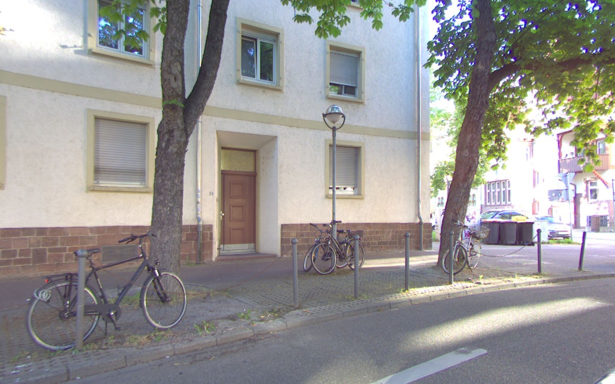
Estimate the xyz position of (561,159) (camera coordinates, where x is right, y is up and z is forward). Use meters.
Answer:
(23.73, 2.86, 38.76)

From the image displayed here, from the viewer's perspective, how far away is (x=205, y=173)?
10141mm

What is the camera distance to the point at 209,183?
10.2 m

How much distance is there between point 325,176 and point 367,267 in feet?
11.7

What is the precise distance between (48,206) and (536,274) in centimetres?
1071

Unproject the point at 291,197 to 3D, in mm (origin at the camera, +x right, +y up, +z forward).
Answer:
(-488, -146, 11563)

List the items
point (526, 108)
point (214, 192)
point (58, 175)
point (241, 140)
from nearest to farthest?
point (58, 175)
point (214, 192)
point (241, 140)
point (526, 108)

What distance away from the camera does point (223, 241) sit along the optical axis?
1112 cm

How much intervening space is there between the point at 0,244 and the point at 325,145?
28.2ft

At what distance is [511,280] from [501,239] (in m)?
10.4

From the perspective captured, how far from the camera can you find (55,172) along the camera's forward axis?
796 centimetres

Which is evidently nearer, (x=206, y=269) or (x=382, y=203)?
(x=206, y=269)

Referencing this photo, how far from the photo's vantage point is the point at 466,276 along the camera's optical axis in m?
8.62

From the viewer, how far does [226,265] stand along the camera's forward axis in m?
9.40

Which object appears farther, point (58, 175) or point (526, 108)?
point (526, 108)

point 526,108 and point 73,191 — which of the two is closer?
point 73,191

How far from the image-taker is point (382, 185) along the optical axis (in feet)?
43.5

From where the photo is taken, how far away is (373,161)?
1311 cm

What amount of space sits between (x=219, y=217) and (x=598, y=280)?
908cm

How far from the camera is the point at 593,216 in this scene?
3283 centimetres

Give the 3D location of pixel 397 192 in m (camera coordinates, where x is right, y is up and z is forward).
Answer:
(3.02, -0.02, 13.53)

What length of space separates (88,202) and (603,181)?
41423 millimetres

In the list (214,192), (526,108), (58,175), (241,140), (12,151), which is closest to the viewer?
(12,151)
